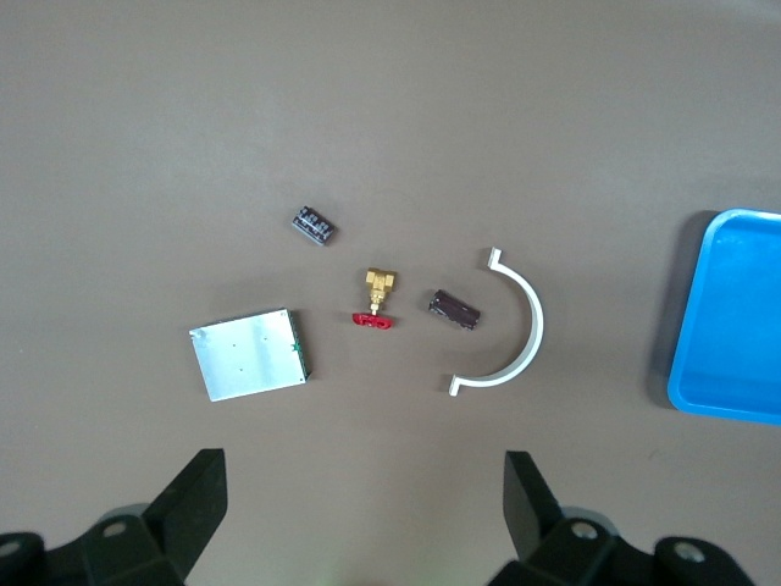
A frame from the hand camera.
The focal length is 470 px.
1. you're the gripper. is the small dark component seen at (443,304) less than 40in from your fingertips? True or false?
true
